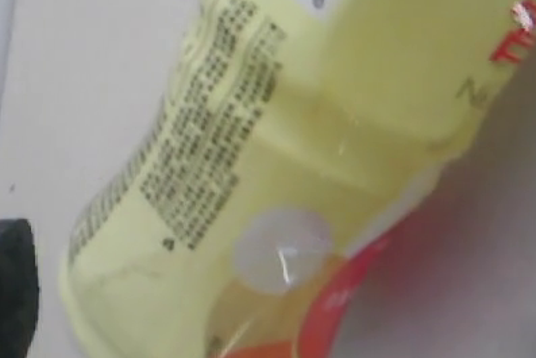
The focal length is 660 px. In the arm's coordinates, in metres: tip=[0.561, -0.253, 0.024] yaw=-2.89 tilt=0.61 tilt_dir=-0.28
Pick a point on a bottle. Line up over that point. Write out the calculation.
Bottle: pixel (316, 114)
Where the gripper would land: (317, 267)
Error right in the image ≈ 0.006 m
Error up in the image ≈ 0.030 m
Image right, in the arm's axes = (cos(yaw), sin(yaw)) = (cos(-2.89), sin(-2.89)) = (-0.969, -0.249)
Image up, in the arm's axes = (-sin(yaw), cos(yaw)) = (0.249, -0.969)
Move = error right * image right + error up * image up = 0.006 * (-0.969, -0.249) + 0.030 * (0.249, -0.969) = (0.002, -0.031) m
New position = tip + move = (0.561, -0.253) + (0.002, -0.031) = (0.563, -0.284) m
Distance to move = sqrt(0.002^2 + (-0.031)^2) = 0.031 m
Already lined up (within 0.02 m)? 0.031 >= 0.02, so no
